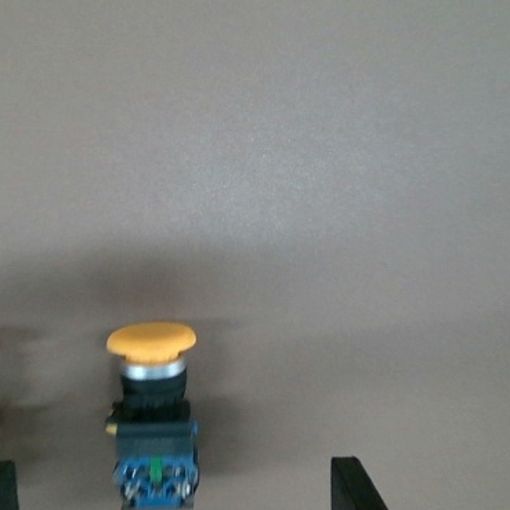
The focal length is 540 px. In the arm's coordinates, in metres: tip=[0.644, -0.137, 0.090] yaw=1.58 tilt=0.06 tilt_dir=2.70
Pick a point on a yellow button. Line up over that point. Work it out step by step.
Yellow button: at (145, 344)
Spot straight below the gripper: (179, 396)
Offset right in the image ≈ -0.014 m
Offset up in the image ≈ 0.025 m
Image right, in the arm's axes = (cos(yaw), sin(yaw)) = (cos(1.58), sin(1.58)) = (-0.009, 1.000)
Image up, in the arm's axes = (-sin(yaw), cos(yaw)) = (-1.000, -0.009)
Move = offset right × image right + offset up × image up = -0.014 × (-0.009, 1.000) + 0.025 × (-1.000, -0.009) = (-0.025, -0.014) m
Goal = tip + move = (0.644, -0.137) + (-0.025, -0.014) = (0.619, -0.151) m
Distance to move = √((-0.025)² + (-0.014)²) = 0.029 m
Already lined up (within 0.02 m)? 0.029 ≥ 0.02, so no
